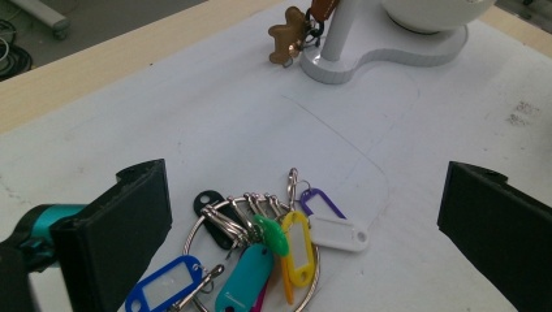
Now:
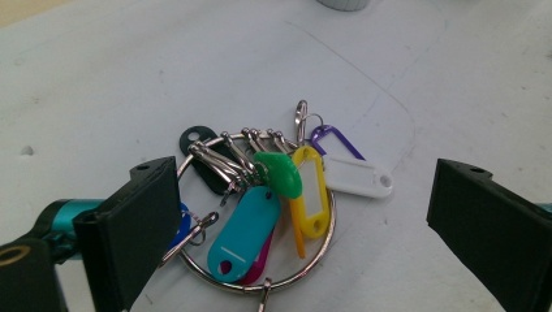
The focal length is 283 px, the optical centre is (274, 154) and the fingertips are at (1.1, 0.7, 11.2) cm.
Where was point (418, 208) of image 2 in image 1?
[390, 260]
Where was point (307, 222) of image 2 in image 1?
[295, 273]
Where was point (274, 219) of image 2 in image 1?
[268, 271]
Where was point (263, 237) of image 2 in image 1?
[260, 286]
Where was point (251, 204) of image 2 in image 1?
[251, 259]
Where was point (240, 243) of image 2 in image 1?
[241, 292]
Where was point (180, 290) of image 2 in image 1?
out of view
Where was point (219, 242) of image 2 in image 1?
[224, 291]
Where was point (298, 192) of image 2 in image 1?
[286, 251]
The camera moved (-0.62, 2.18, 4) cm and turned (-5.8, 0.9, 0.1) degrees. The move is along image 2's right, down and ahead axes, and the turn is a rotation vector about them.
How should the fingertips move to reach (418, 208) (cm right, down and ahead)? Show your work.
Same point in image 1: (390, 260)
Lens distortion: small
Corrected for the turn = (390, 260) rotated by (5.8, -0.9, -0.1) degrees = (381, 228)
Shift in x = 381 - 418 = -37 px
Pixels from centre = 381 - 274 = 107 px
Depth = (focal length * move right - pixels from centre * move ahead) / shift = (283 * (-0.62) - 107 * 4) / (-37) = (-175.46 - 428) / (-37) = -603.46 / (-37) = 16.3 cm
Right of the camera = (x - centre x) * depth / focal length = (418 - 274) * 16.3 / 283 = 8.3 cm
Down from the camera = (y - centre y) * depth / focal length = (208 - 154) * 16.3 / 283 = 3.1 cm
Offset = (right, down, depth) - fingertips = (8.3, 3.1, 16.3) - (1.1, 0.7, 11.2) = (7.2, 2.4, 5.1) cm
If I closed now, would that point be between the fingertips? no
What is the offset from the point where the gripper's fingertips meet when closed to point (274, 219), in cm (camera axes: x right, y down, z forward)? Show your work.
Same point in image 1: (268, 271)
Lens distortion: small
Corrected for the turn = (268, 271) rotated by (5.8, -0.9, -0.1) degrees = (264, 239)
Shift in y = 239 - 219 = 20 px
Pixels from centre = 239 - 154 = 85 px
Depth = (focal length * move down - pixels from centre * move ahead) / shift = (283 * 2.18 - 85 * 4) / 20 = (616.94 - 340) / 20 = 276.94 / 20 = 13.8 cm
Right of the camera = (x - centre x) * depth / focal length = (274 - 274) * 13.8 / 283 = 0.0 cm
Down from the camera = (y - centre y) * depth / focal length = (219 - 154) * 13.8 / 283 = 3.2 cm
Offset = (right, down, depth) - fingertips = (0.0, 3.2, 13.8) - (1.1, 0.7, 11.2) = (-1.1, 2.5, 2.6) cm
If I closed now, would that point be between the fingertips? no
